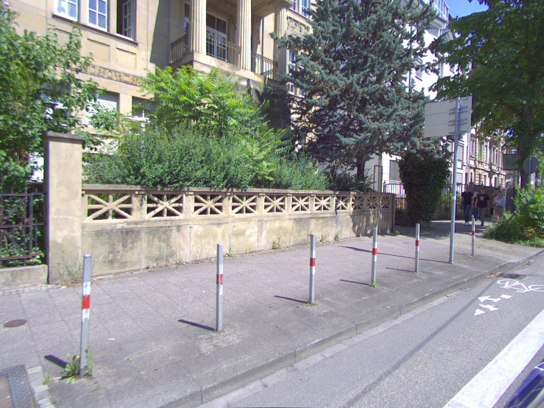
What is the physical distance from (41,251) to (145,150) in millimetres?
2144

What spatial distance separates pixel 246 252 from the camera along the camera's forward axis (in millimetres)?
7303

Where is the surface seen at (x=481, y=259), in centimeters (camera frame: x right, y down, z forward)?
(485, 124, 778)

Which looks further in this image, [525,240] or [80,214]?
[525,240]

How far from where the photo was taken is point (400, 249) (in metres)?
8.66

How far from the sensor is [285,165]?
10.1 m

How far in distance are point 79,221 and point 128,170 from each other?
1153 millimetres

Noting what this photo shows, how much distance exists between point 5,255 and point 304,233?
6040mm

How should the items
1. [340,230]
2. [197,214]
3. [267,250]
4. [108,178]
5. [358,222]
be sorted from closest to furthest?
[108,178]
[197,214]
[267,250]
[340,230]
[358,222]

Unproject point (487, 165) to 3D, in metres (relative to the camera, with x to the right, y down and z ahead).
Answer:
(27.92, -4.75, 43.45)

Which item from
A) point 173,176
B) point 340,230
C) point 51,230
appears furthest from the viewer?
point 340,230

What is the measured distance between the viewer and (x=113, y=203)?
541 centimetres

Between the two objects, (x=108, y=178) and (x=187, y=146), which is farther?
(x=187, y=146)

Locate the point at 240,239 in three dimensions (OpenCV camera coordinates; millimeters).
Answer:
(-662, 731, 7234)

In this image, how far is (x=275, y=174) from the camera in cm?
837

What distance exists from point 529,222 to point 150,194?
12167 mm

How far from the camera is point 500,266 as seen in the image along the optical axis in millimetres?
7453

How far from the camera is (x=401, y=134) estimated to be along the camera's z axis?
10.3m

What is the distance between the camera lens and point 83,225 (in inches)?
200

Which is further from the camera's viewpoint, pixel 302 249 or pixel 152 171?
pixel 302 249

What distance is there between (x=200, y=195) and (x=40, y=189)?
2.65m

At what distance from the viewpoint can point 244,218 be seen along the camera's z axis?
7277 mm

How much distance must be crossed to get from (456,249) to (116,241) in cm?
800
